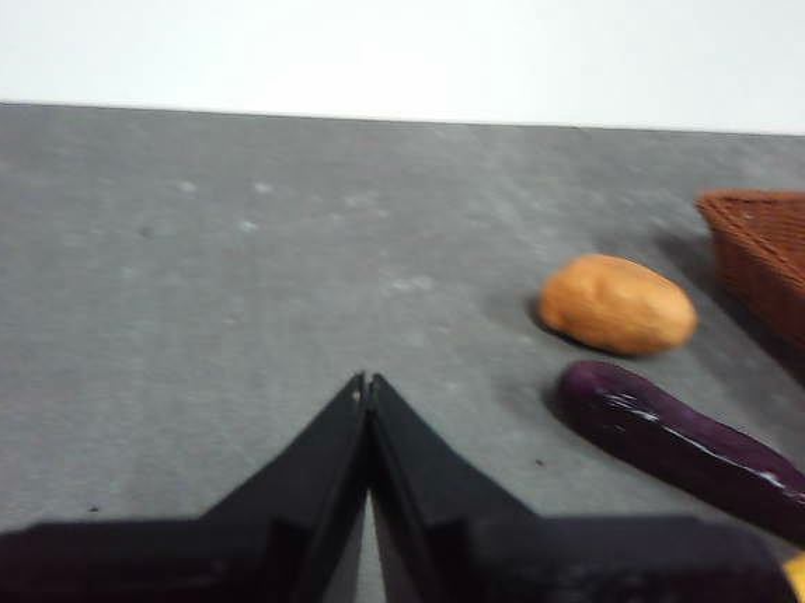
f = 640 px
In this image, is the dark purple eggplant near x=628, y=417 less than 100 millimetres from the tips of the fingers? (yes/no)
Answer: no
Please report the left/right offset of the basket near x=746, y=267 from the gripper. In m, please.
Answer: Approximately 0.268 metres right.
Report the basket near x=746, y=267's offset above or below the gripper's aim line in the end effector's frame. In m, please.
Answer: The gripper's vertical error to the basket near x=746, y=267, expressed in its own frame, is 0.087 metres down.
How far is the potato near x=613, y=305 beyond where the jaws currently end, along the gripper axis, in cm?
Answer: Roughly 24.8 centimetres ahead of the tips.
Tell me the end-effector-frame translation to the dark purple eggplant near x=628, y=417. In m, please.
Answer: You'd move 0.136 metres right, 0.117 metres down and 0.168 metres forward.
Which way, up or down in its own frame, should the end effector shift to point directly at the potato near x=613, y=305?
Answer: In the end effector's frame, pointing straight at the potato near x=613, y=305 requires the gripper to move down.
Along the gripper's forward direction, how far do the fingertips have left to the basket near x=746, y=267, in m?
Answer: Approximately 0.309 metres.
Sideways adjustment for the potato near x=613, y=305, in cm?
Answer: Close to 15.3 centimetres right.
